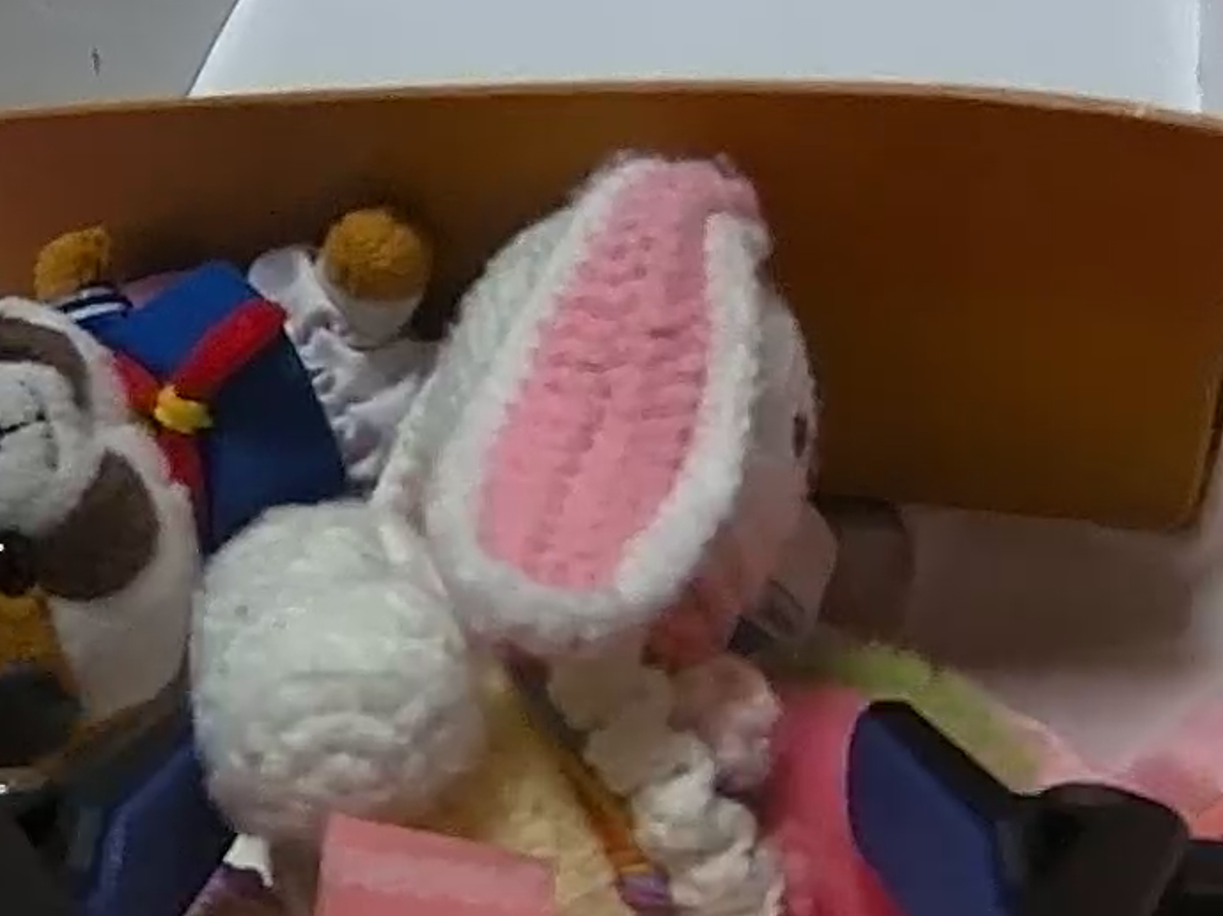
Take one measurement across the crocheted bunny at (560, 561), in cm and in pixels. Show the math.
Physical size ≈ 5.6 cm
Edges: (244, 537), (767, 577)
Size in the image = √((767 − 244)² + (577 − 537)²) = 525 px
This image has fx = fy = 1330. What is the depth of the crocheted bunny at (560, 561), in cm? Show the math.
Depth = focal length × physical size / size in the image = 1330 × 5.6 / 525 = 14.2 cm
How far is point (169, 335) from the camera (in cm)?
20.0
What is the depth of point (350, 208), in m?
0.22
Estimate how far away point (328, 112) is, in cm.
20.3
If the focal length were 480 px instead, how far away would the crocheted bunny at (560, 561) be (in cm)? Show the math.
Depth = focal length × physical size / size in the image = 480 × 5.6 / 525 = 5.1 cm
